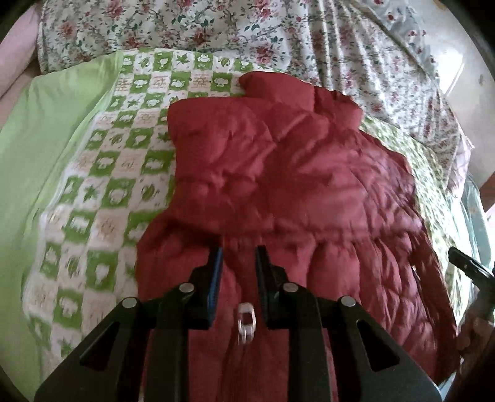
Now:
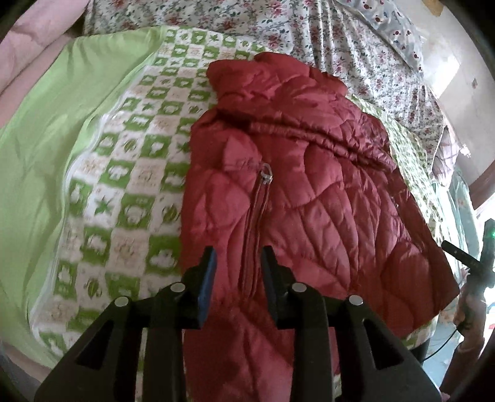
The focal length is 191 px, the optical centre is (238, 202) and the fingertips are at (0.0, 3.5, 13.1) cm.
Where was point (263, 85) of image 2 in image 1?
[244, 155]
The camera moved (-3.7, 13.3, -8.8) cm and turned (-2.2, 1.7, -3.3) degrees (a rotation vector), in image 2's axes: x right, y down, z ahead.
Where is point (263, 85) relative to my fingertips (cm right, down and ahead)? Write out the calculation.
Match in image 1: (244, 155)
Lens distortion: too large to triangulate
Depth: about 25.5 cm
Right of the camera: about 3.9 cm
Down from the camera: about -18.1 cm
Offset = (right, down, depth) - fingertips = (3.9, -18.1, 25.5) - (0.0, 3.5, 13.1) = (3.9, -21.6, 12.4) cm
Is that point where the fingertips would close? no
